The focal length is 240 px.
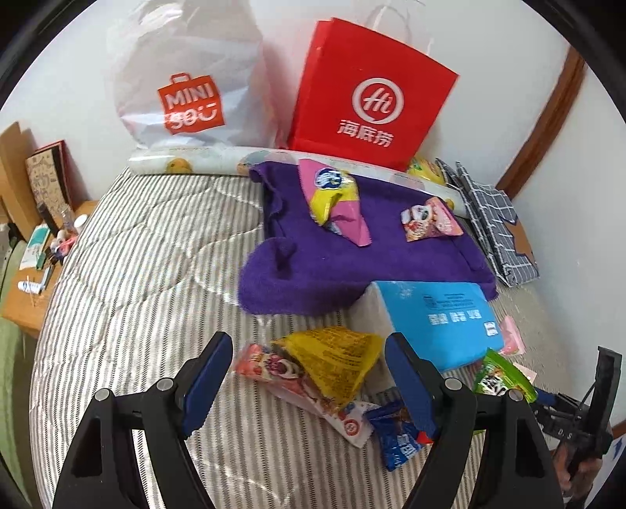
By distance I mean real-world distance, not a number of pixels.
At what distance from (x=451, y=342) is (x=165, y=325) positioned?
241 millimetres

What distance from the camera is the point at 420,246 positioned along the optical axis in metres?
0.330

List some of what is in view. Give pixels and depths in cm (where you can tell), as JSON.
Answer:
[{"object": "red paper bag", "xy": [368, 98], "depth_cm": 30.0}, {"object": "yellow snack packet", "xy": [333, 362], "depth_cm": 14.7}, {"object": "white wall", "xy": [71, 78]}, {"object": "purple towel", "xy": [352, 266], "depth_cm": 26.7}]

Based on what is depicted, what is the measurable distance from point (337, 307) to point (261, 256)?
3.35 inches

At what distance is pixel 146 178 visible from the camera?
282 mm

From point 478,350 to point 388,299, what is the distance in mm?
105

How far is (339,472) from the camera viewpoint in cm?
13.7

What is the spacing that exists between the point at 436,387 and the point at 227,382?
0.499 feet

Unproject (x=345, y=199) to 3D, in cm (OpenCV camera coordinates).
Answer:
(4.1, -8.1, 26.0)

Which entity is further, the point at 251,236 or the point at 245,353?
the point at 251,236

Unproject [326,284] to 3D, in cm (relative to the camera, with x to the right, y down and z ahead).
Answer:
(1.5, 1.1, 20.2)

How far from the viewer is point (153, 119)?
240mm

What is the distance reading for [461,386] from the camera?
2.56 inches

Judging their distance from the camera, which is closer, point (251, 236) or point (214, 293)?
point (214, 293)

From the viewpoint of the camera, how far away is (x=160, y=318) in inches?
7.07

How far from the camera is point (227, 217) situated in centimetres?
27.5

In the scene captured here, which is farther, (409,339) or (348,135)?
(348,135)

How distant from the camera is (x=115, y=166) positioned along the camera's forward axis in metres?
0.401
